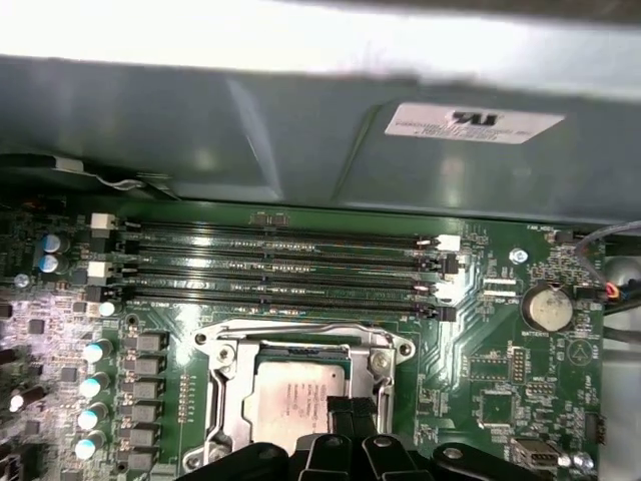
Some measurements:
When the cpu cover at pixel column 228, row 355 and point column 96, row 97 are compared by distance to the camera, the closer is point column 96, row 97.
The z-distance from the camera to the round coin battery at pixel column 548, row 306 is 0.181 m.
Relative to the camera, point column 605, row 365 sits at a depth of 0.203 m.
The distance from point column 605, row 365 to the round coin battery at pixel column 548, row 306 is 0.058 m.
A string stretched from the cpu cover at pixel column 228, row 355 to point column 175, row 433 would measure 0.045 m.
